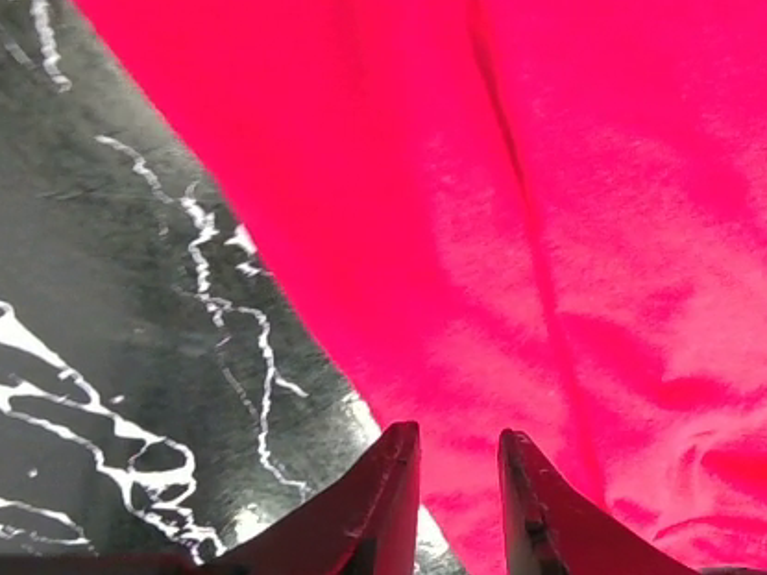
[INFO] remaining TCP advance to the red fabric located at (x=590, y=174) (cm): 6
[INFO] the red fabric horizontal side vs hand: right
